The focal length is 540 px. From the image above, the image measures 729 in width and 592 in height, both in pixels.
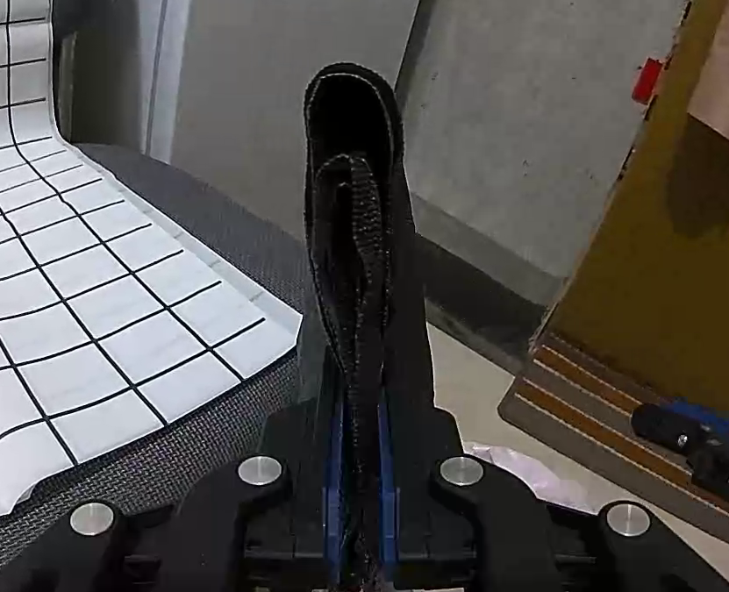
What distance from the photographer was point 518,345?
1.109 meters

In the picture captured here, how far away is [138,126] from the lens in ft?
1.964

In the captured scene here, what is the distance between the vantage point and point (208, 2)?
491 mm

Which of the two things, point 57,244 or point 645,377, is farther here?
point 645,377

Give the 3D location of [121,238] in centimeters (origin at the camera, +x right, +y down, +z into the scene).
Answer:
(-15.8, -3.5, 32.6)

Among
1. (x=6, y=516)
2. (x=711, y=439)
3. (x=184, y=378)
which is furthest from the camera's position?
(x=184, y=378)

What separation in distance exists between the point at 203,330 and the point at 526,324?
0.906 m

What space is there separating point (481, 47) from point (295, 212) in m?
0.457

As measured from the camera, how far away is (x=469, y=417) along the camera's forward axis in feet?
3.087

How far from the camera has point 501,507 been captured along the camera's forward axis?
0.072 metres

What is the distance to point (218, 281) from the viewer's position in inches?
12.34

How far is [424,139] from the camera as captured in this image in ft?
3.408

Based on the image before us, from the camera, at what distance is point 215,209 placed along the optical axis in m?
0.379

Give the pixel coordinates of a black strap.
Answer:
(358,246)

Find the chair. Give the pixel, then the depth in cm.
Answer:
[194,193], 39.4 cm

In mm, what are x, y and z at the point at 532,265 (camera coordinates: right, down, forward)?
(329, -55, 1023)

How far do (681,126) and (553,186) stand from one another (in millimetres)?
269

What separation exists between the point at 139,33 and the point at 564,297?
853mm

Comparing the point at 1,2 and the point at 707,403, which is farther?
the point at 707,403
